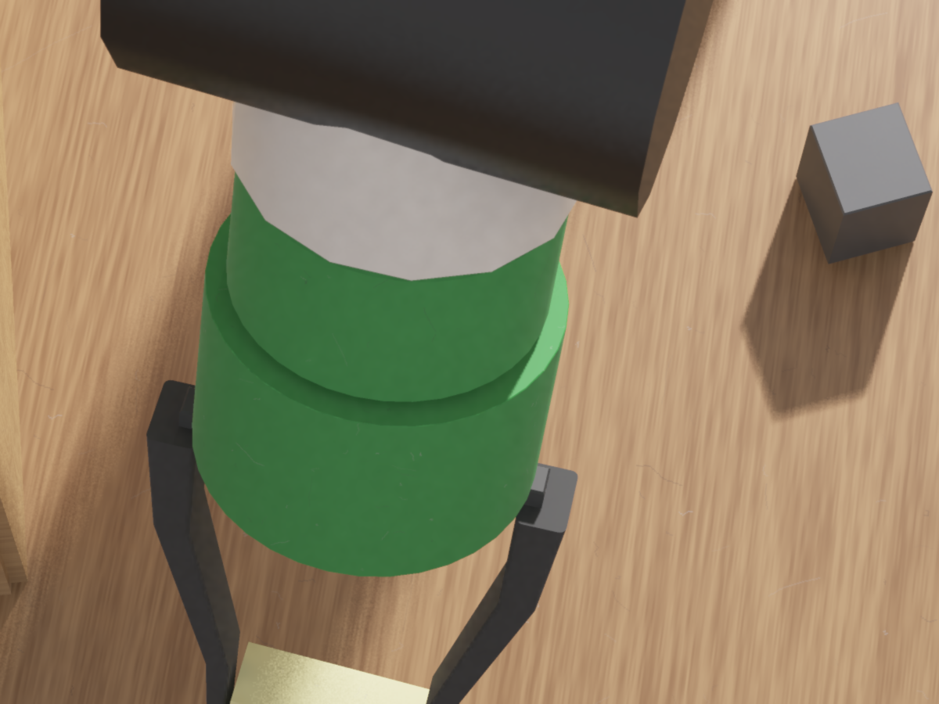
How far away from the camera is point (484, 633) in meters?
0.801

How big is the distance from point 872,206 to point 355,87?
1.233 ft

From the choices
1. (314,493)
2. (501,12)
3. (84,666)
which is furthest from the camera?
(84,666)

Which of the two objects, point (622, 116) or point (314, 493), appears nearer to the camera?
point (622, 116)

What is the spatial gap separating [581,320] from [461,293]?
1.029ft

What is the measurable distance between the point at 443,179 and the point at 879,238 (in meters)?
0.367

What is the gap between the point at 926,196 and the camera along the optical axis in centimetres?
97.2

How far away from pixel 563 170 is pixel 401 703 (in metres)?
0.262

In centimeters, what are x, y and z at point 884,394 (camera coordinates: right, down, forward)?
(12.5, 1.3, 98.4)

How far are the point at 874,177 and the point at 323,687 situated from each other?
0.245 m

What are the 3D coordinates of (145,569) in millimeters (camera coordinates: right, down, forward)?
(-95, 64, 958)

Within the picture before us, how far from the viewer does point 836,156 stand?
973 millimetres

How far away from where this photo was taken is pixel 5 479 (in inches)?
35.70

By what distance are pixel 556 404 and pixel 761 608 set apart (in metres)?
0.088

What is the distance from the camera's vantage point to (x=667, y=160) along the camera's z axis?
101.2cm

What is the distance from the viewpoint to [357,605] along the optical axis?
0.955 m

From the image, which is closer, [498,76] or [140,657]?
[498,76]

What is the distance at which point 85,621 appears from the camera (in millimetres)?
951

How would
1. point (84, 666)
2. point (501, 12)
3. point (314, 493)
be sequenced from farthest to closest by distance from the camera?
point (84, 666), point (314, 493), point (501, 12)

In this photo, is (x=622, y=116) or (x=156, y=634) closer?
(x=622, y=116)

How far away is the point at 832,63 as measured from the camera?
102.6 cm

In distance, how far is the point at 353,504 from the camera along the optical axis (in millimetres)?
722

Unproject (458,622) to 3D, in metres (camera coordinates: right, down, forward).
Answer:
(-0.003, 0.079, 0.954)
